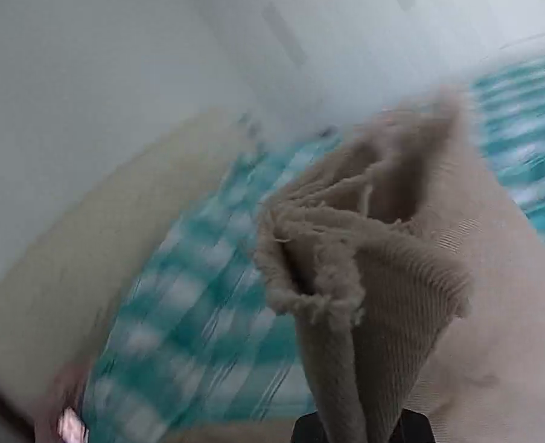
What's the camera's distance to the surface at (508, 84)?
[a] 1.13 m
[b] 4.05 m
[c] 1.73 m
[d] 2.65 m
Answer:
a
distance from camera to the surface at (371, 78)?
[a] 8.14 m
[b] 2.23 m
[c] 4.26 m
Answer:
b
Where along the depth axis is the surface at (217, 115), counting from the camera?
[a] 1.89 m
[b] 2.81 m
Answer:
a
